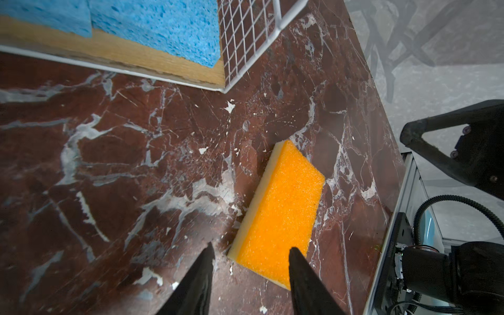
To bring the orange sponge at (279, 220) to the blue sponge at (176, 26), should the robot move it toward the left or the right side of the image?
left

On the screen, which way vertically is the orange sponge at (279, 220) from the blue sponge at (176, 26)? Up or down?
down

